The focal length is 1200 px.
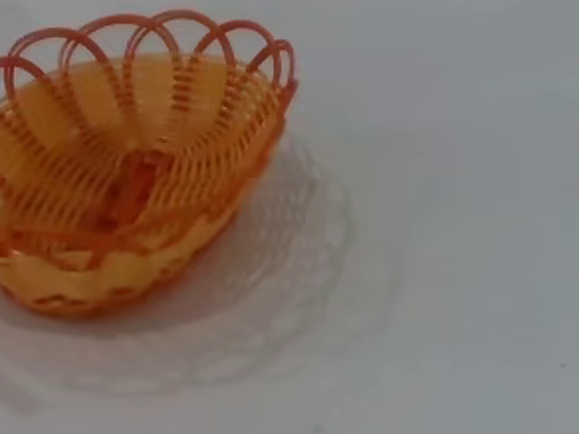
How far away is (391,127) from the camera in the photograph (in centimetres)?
51.1

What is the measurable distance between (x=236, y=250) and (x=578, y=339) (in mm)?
119

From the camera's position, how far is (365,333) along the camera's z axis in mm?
385

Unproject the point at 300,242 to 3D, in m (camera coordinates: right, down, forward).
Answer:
(0.004, 0.009, 0.432)

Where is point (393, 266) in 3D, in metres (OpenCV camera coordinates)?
(0.036, 0.017, 0.420)

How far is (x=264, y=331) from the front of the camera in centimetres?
38.5

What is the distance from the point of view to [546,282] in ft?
1.356

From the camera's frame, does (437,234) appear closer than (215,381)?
No

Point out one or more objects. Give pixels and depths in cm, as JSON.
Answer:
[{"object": "basket", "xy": [108, 163], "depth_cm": 45.4}]

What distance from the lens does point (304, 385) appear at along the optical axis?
0.361 metres

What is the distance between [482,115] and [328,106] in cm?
6.6

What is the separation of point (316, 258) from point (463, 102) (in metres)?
0.144

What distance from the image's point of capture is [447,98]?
0.537 meters

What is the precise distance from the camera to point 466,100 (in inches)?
21.08

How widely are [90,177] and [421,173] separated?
0.130m

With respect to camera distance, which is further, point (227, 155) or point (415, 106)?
point (415, 106)

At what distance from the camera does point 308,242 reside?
17.00 inches

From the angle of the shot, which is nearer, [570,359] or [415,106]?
[570,359]
